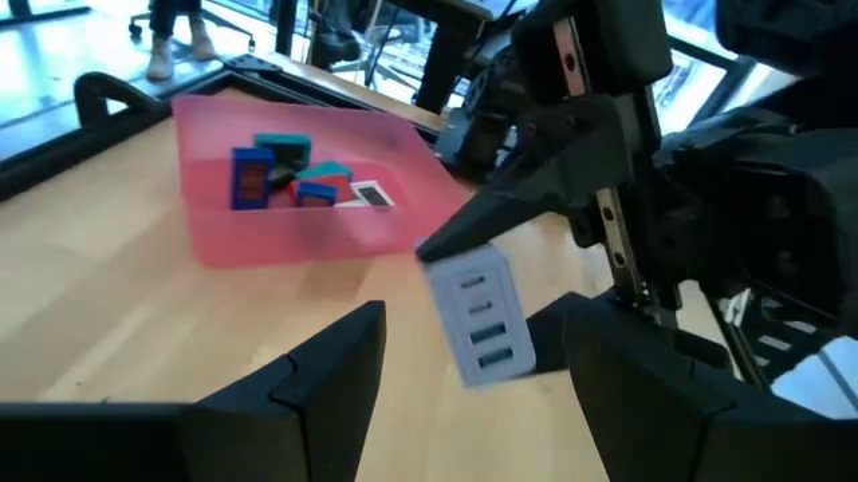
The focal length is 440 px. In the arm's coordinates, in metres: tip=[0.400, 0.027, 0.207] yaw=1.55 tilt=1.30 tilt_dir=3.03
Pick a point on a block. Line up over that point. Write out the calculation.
Block: at (477, 319)
Spot straight below the gripper: below the picture
Offset right in the picture: about 0.012 m
Offset up in the picture: about 0.025 m
Picture right, in the arm's axes = (cos(yaw), sin(yaw)) = (cos(1.55), sin(1.55)) = (0.021, 1.000)
Picture up, in the arm's axes = (-sin(yaw), cos(yaw)) = (-1.000, 0.021)
Move = offset right * picture right + offset up * picture up = 0.012 * (0.021, 1.000) + 0.025 * (-1.000, 0.021) = (-0.025, 0.013) m
New position = tip + move = (0.400, 0.027) + (-0.025, 0.013) = (0.375, 0.040) m
Length of the move = sqrt((-0.025)^2 + 0.013^2) = 0.028 m
Lined up before the move (within 0.02 m)? 0.028 >= 0.02, so no
